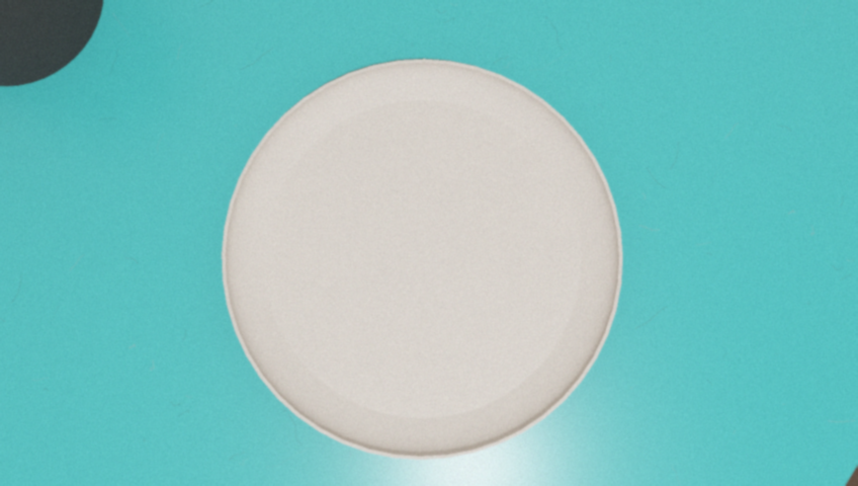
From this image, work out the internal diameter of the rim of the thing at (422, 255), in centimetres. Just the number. 18.7
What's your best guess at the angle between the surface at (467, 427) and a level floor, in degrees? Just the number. 25
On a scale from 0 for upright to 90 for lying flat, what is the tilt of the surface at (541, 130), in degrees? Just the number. 64
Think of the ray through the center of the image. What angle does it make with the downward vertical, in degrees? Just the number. 4
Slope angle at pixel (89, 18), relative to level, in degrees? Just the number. 85
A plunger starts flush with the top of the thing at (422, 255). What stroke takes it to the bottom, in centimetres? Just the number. 1.2
